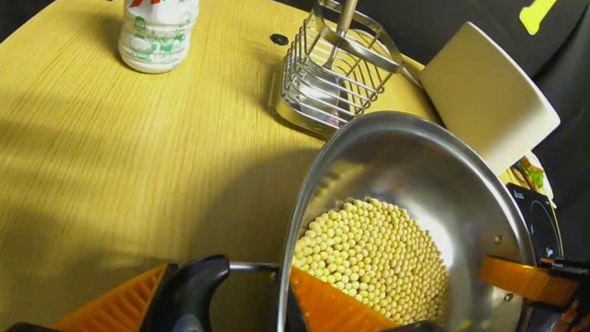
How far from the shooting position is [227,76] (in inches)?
10.19

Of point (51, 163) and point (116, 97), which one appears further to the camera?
point (116, 97)

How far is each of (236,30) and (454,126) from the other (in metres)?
0.347

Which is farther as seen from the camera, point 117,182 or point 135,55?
point 135,55

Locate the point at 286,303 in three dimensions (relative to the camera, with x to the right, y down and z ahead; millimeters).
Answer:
(-1, 59, 102)

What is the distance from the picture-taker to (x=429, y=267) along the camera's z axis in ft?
0.785

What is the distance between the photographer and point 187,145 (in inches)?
7.71

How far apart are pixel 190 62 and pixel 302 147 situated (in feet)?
0.446

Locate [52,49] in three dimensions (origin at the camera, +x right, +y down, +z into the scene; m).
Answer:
(-0.205, -0.114, 0.175)

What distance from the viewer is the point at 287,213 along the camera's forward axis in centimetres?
20.6

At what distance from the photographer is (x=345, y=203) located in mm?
235

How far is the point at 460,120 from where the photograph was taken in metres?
0.394

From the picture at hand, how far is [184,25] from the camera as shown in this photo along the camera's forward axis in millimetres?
188

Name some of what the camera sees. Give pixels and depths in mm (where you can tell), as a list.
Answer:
- white toaster (486, 91)
- wooden bench (50, 155): 137 mm
- wire basket (339, 69)

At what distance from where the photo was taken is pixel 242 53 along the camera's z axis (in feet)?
0.964

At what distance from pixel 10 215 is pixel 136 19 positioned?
0.569 feet

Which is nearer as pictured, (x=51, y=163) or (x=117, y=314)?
(x=117, y=314)

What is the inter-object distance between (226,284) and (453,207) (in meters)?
0.230
